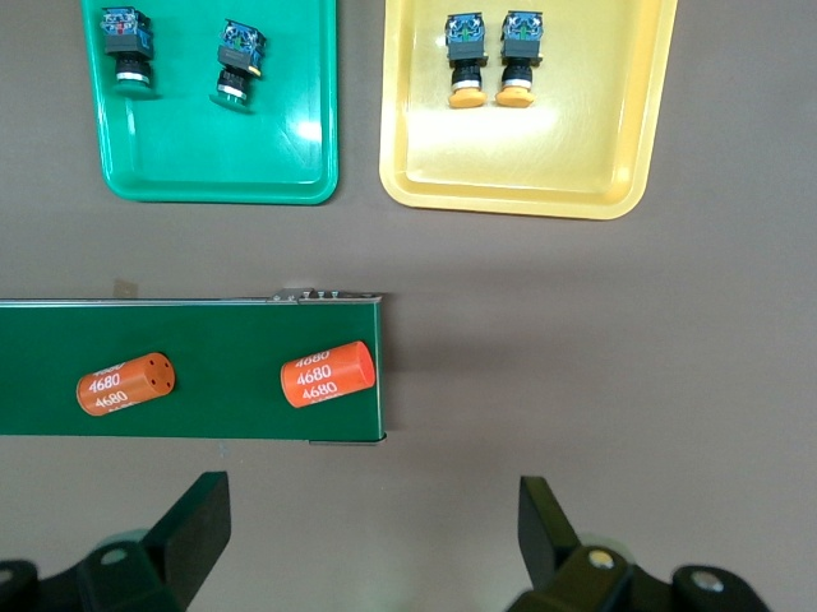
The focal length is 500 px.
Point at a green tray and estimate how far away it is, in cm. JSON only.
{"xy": [174, 147], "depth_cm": 53.1}
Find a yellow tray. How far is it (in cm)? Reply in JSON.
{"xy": [568, 156], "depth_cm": 51.0}
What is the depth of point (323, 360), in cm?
48.4
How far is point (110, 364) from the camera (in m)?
0.522
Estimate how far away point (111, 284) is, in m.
0.574
